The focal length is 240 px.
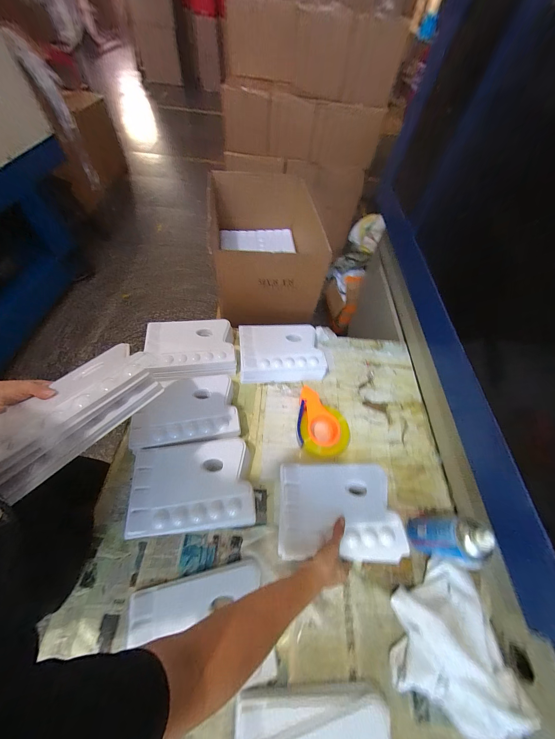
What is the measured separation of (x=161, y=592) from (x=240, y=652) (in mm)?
251

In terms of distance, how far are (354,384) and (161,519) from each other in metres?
0.570

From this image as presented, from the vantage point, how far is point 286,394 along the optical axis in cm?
68.8

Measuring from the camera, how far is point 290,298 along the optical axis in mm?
844

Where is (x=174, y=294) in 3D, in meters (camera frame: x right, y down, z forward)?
(-0.751, -0.553, 1.776)

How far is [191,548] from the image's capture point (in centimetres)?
49.1

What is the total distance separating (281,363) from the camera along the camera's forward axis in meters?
0.671

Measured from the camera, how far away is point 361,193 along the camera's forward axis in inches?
85.52

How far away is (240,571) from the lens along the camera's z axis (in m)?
0.468

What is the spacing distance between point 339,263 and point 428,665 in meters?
1.576

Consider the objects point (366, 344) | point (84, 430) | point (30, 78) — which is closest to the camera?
point (84, 430)

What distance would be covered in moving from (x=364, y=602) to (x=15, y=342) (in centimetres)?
210.8

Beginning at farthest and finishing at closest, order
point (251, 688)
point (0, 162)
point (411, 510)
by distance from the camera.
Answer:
1. point (0, 162)
2. point (411, 510)
3. point (251, 688)

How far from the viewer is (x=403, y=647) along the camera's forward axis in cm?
43.0

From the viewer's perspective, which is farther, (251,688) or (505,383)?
(505,383)

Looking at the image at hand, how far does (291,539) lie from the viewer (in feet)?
1.471

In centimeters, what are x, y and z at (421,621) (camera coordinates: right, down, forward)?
(25.6, 45.0, 43.3)

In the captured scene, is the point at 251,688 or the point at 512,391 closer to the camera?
the point at 251,688

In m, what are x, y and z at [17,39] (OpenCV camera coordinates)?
(-1.416, -1.800, 1.325)

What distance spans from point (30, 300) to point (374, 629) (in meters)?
2.255

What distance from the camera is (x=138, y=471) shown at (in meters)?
0.507

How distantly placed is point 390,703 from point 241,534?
343 millimetres

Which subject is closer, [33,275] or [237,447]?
[237,447]
